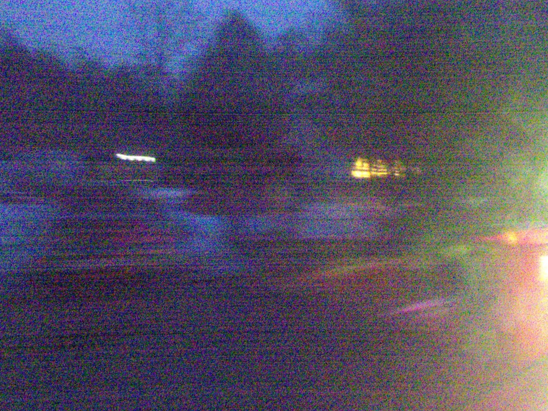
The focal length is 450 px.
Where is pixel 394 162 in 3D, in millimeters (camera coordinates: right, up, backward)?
(2033, 691, -7415)

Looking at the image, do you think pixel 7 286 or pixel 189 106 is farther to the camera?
pixel 189 106

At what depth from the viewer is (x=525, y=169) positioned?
10014 millimetres

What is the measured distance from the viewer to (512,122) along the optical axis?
32.2ft

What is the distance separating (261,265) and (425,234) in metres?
2.95

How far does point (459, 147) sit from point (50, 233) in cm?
679

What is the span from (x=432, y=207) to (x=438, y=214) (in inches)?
7.5

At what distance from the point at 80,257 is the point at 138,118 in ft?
176

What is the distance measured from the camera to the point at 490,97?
25.0 ft

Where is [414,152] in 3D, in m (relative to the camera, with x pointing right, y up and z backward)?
(2.40, 0.87, -7.51)

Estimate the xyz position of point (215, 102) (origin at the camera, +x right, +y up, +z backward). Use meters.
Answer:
(-2.32, 4.01, -18.48)

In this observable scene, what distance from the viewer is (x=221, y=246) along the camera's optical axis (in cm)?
981

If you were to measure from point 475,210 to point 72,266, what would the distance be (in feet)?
23.6

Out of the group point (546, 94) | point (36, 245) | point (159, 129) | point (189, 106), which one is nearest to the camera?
point (36, 245)

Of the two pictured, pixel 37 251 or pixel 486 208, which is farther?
pixel 486 208

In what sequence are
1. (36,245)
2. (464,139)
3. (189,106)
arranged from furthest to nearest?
(189,106)
(464,139)
(36,245)

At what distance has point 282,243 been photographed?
306 inches

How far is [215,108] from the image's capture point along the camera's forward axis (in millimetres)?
18666

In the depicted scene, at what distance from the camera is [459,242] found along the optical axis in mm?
8528

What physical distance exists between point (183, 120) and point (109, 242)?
52.7 ft

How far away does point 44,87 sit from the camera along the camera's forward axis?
45.2 m

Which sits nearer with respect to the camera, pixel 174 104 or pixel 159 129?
pixel 174 104

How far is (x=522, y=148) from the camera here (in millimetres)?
9361
